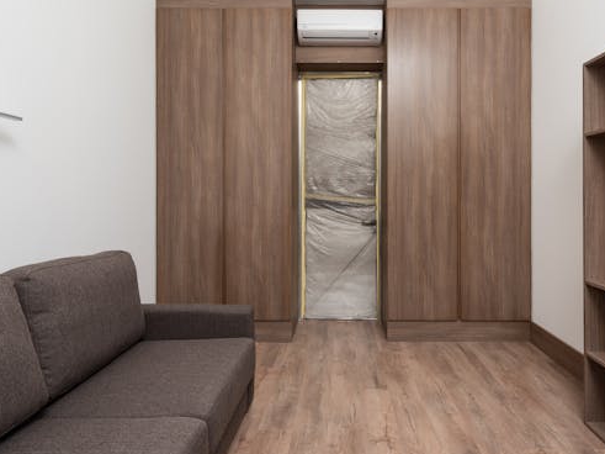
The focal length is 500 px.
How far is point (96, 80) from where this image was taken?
3.02 metres

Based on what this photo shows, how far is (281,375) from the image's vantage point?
10.8 ft

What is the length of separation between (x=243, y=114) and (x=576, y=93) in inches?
95.1

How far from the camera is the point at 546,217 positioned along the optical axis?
348 cm

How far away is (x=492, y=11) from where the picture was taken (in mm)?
3745

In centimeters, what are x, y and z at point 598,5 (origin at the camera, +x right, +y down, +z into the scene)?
(172, -129, 268)

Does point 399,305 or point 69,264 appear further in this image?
point 399,305

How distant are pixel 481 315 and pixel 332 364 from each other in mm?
1290

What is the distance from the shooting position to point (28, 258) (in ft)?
7.88

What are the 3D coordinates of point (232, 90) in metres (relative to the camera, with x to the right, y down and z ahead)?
(-0.54, -1.08, 3.97)

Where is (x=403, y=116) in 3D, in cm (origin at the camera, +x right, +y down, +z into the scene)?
(80, -88, 386)

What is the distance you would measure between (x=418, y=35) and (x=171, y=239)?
2536 millimetres

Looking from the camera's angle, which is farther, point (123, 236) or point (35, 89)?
point (123, 236)

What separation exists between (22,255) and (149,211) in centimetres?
160

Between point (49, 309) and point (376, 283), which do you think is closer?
point (49, 309)

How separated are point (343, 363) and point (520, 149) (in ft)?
6.98

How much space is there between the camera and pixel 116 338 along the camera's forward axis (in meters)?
2.33

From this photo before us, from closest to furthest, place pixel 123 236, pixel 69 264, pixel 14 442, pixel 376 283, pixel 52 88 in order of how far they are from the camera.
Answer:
pixel 14 442, pixel 69 264, pixel 52 88, pixel 123 236, pixel 376 283

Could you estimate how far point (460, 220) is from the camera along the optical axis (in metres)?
3.85

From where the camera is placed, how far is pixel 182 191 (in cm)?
405

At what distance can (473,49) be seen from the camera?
12.4ft

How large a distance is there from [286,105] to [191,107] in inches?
29.5

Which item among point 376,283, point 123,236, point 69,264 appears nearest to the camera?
point 69,264
